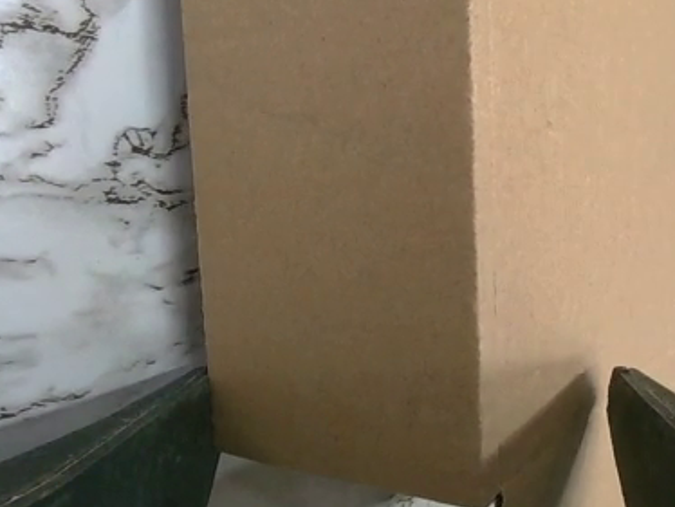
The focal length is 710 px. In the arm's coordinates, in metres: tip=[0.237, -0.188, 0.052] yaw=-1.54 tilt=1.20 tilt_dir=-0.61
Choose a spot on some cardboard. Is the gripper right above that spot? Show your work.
Cardboard: pixel (466, 62)
Spot straight below the gripper: (414, 384)
Error right in the picture ~ -0.027 m, ignoring height (the point only appears right of the landing spot because of the viewpoint)
Error up in the picture ~ 0.056 m
Picture right, in the arm's axes = (cos(yaw), sin(yaw)) = (cos(-1.54), sin(-1.54)) = (0.031, -1.000)
Picture up, in the arm's axes = (-sin(yaw), cos(yaw)) = (1.000, 0.031)
Move = error right * picture right + error up * picture up = -0.027 * (0.031, -1.000) + 0.056 * (1.000, 0.031) = (0.055, 0.029) m
Target = tip + move = (0.237, -0.188) + (0.055, 0.029) = (0.292, -0.159) m
Distance to move = sqrt(0.055**2 + 0.029**2) = 0.062 m
Lined up (within 0.02 m)? 0.062 >= 0.02, so no
